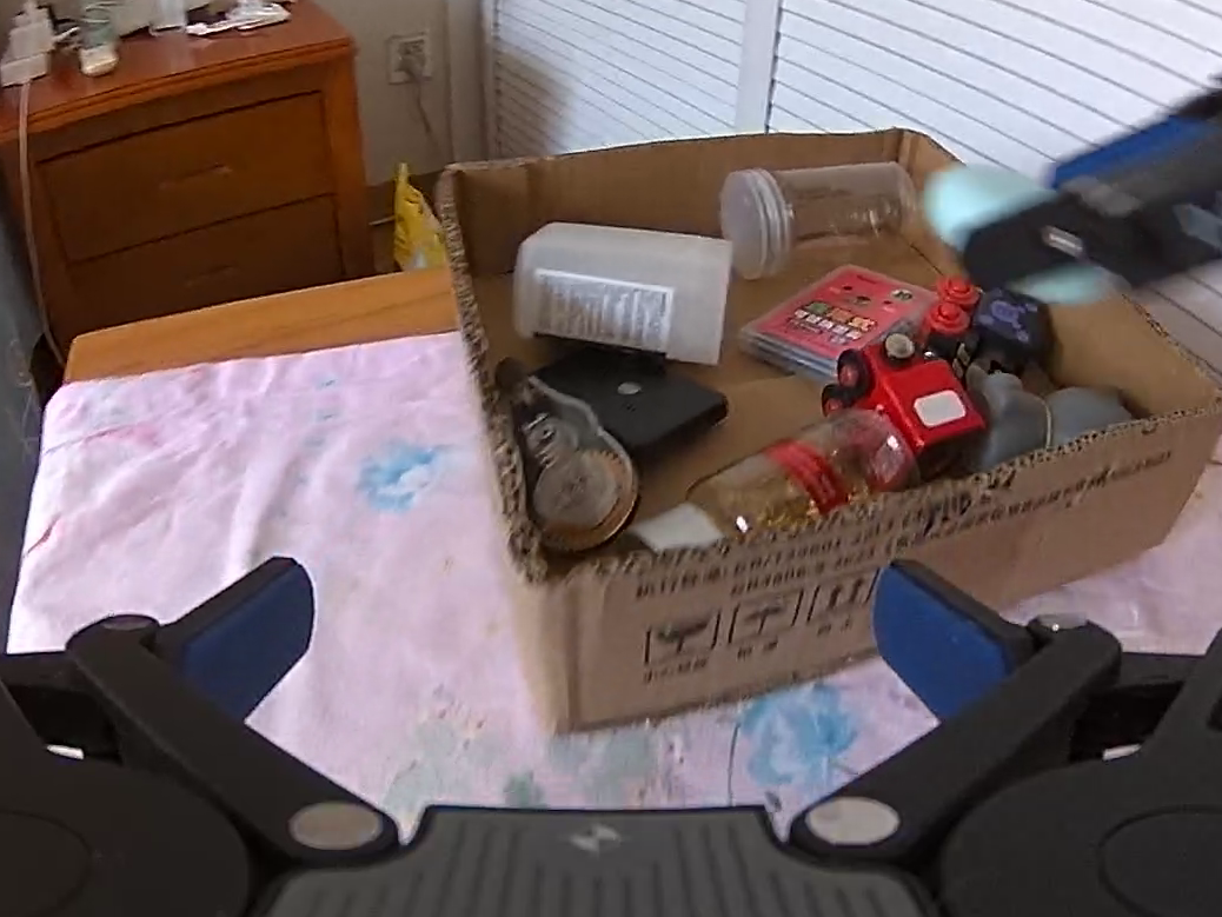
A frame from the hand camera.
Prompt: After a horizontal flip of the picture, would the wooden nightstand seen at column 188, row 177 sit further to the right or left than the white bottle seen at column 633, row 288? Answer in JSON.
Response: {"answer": "right"}

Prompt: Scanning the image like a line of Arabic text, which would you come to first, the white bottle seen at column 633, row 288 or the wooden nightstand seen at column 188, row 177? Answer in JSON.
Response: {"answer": "the white bottle"}

